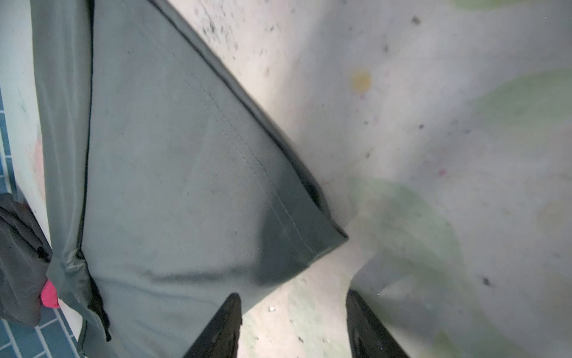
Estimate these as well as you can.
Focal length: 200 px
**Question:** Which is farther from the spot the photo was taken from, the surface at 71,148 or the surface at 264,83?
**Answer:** surface at 71,148

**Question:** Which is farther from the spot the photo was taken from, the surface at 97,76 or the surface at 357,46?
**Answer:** surface at 97,76

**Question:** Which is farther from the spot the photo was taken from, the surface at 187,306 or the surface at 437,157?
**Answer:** surface at 187,306

